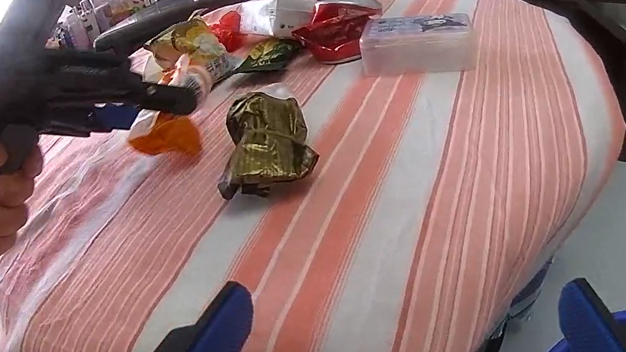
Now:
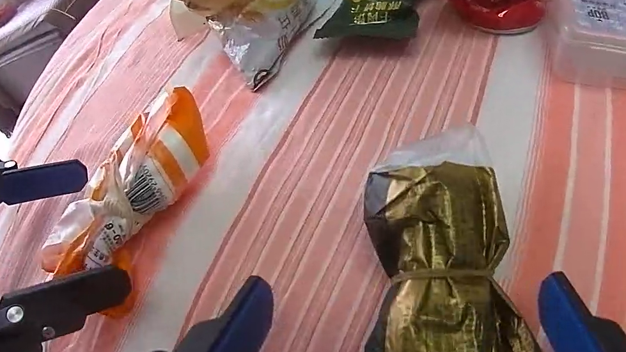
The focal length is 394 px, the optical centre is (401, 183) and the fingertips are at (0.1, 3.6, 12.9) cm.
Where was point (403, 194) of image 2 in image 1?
[242, 104]
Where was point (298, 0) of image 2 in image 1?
[219, 57]
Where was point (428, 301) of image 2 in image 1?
[252, 139]
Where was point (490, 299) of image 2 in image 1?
[290, 144]
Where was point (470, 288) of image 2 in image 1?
[278, 138]
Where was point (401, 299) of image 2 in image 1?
[240, 144]
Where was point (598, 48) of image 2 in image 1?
[380, 46]
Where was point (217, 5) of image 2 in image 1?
[173, 58]
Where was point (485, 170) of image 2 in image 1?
[291, 100]
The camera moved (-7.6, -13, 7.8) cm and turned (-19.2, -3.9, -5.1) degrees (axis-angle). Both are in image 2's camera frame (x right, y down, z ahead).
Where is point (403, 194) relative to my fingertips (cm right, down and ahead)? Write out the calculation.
Same point in image 1: (242, 104)
Lens distortion: large, but it mostly cancels out here
Without the rotation = (242, 104) rotated by (19.2, 3.9, 5.1) degrees = (267, -60)
Disparity in y = -60 − 194 = -254 px
Pixels from centre = -60 − 183 = -243 px
Depth = (focal length × move down − pixels from centre × move ahead) ÷ disparity = (394 × (-13) − (-243) × 7.8) ÷ (-254) = (-5122 − (-1895.4)) ÷ (-254) = -3226.6 ÷ (-254) = 12.7 cm
Right of the camera = (x − centre x) × depth ÷ focal length = (403 − 401) × 12.7 ÷ 394 = 0.1 cm
Down from the camera = (y − centre y) × depth ÷ focal length = (194 − 183) × 12.7 ÷ 394 = 0.4 cm
From the fingertips = (right, down, depth) − fingertips = (0.1, 0.4, 12.7) − (0.1, 3.6, 12.9) = (0.0, -3.2, -0.2) cm
Between the fingers? no
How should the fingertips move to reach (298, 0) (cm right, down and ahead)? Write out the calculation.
Same point in image 1: (219, 57)
Lens distortion: too large to triangulate
Depth ≈ 19.8 cm
Right of the camera ≈ -5.8 cm
Down from the camera ≈ -10.3 cm
From the fingertips = (right, down, depth) − fingertips = (-5.8, -10.3, 19.8) − (0.1, 3.6, 12.9) = (-5.9, -13.9, 6.9) cm
Between the fingers? no
